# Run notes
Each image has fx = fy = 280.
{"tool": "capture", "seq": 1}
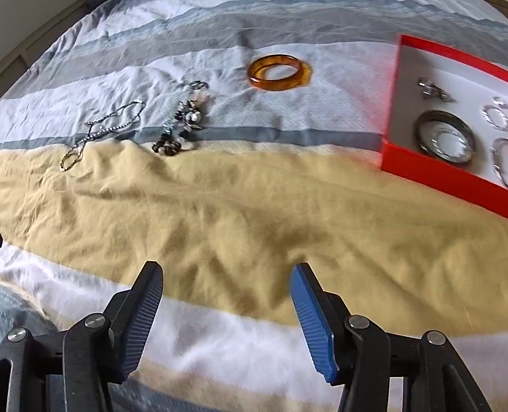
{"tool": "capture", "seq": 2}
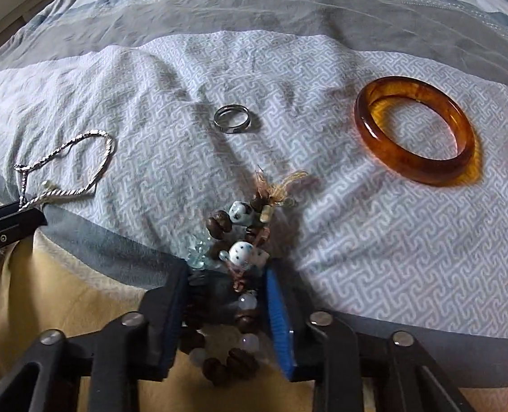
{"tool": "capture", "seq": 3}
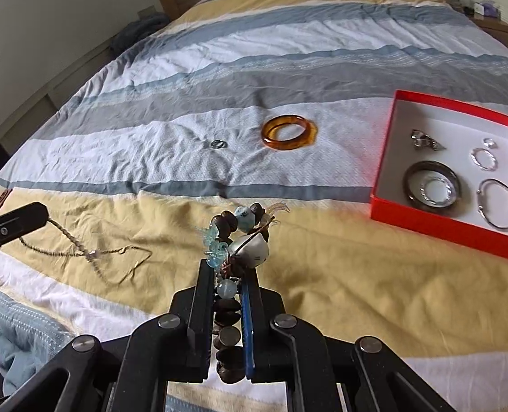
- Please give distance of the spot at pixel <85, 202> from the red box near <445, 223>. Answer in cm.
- roughly 50.7 centimeters
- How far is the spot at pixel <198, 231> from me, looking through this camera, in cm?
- roughly 30.7 centimeters
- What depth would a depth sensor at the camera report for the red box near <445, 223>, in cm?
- roughly 21.1 centimeters
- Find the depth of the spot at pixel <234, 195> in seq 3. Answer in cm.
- roughly 34.0 centimeters
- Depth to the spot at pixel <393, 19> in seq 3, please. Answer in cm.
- roughly 69.6 centimeters
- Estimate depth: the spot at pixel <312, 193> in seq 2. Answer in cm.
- roughly 12.0 centimeters
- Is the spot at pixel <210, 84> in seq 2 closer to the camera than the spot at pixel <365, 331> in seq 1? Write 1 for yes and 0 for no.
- 0
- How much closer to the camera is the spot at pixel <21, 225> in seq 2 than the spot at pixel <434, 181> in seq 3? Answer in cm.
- 15.4 centimeters
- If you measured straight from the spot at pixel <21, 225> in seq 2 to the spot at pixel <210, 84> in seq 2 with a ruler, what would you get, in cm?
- roughly 14.8 centimeters
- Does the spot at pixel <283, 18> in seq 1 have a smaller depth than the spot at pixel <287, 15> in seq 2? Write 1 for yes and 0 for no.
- 0
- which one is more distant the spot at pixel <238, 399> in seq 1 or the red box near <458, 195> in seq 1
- the red box near <458, 195> in seq 1
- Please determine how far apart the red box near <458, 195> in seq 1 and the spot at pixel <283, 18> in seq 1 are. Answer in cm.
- roughly 42.1 centimeters
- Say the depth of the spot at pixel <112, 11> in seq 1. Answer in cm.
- roughly 86.7 centimeters
